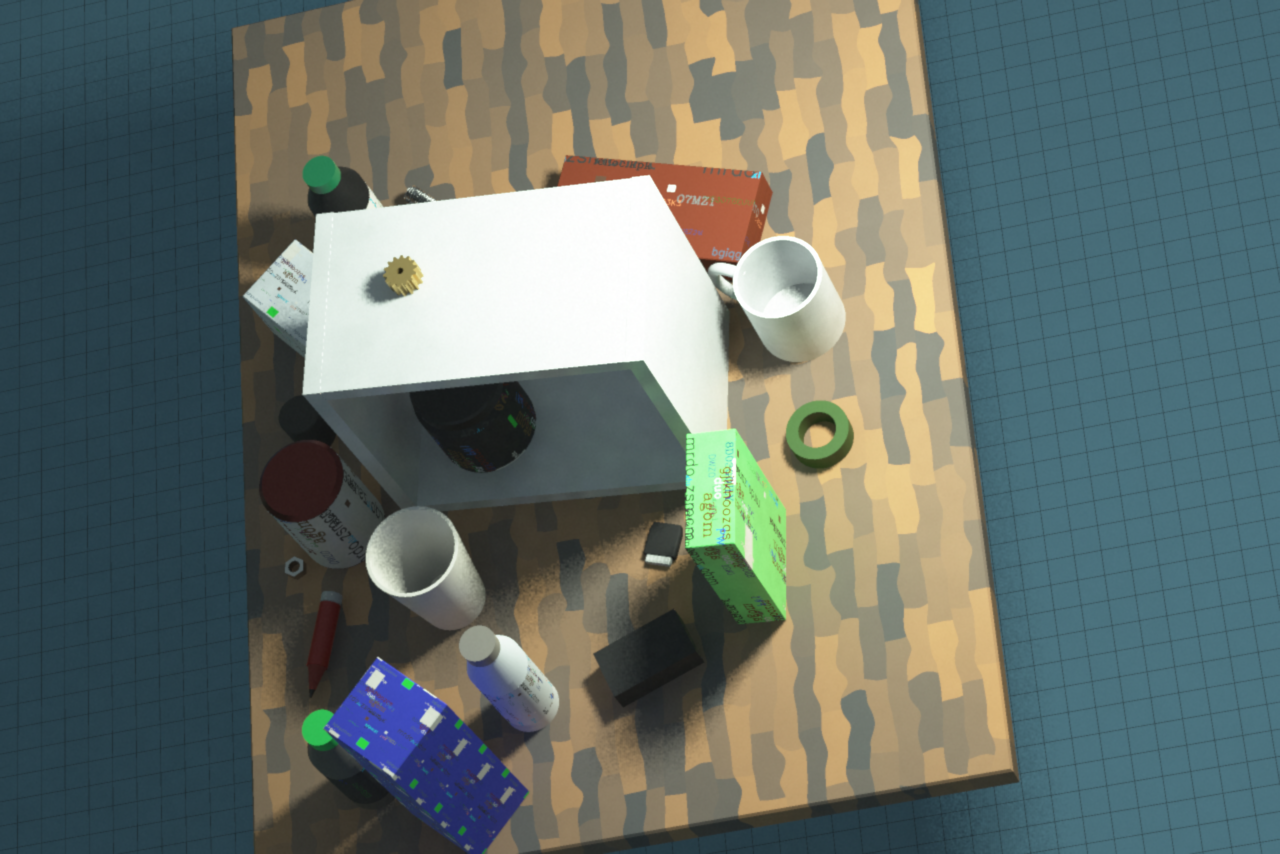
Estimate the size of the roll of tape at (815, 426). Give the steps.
Real size ≈ 5.7 cm
Opposite edges: (804, 404), (834, 464)
Size in the image = √((834 − 804)² + (464 − 404)²) = 67 px
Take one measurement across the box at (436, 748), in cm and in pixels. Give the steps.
Real size ≈ 8.0 cm
Opposite edges: (393, 794), (462, 721)
Size in the image = √((462 − 393)² + (794 − 721)²) = 100 px
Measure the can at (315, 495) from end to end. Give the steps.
Real size ≈ 11.6 cm
Opposite edges: (275, 453), (366, 550)
Size in the image = √((366 − 275)² + (550 − 453)²) = 133 px
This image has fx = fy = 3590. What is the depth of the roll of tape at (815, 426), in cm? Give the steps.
Distance from the camera = focal length × real size ÷ size in the image = 3590 × 5.7 ÷ 67 = 305.4 cm
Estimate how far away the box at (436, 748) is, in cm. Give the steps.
Distance from the camera = focal length × real size ÷ size in the image = 3590 × 8.0 ÷ 100 = 287.2 cm
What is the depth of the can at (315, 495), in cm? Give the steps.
Distance from the camera = focal length × real size ÷ size in the image = 3590 × 11.6 ÷ 133 = 313.1 cm
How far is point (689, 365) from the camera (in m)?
2.883
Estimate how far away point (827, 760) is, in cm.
283.4
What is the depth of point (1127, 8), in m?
4.031
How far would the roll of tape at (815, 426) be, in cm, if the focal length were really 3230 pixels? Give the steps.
Distance from the camera = focal length × real size ÷ size in the image = 3230 × 5.7 ÷ 67 = 274.8 cm
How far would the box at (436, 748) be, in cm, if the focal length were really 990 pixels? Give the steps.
Distance from the camera = focal length × real size ÷ size in the image = 990 × 8.0 ÷ 100 = 79.2 cm
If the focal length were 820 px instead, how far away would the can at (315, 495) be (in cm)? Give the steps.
Distance from the camera = focal length × real size ÷ size in the image = 820 × 11.6 ÷ 133 = 71.5 cm
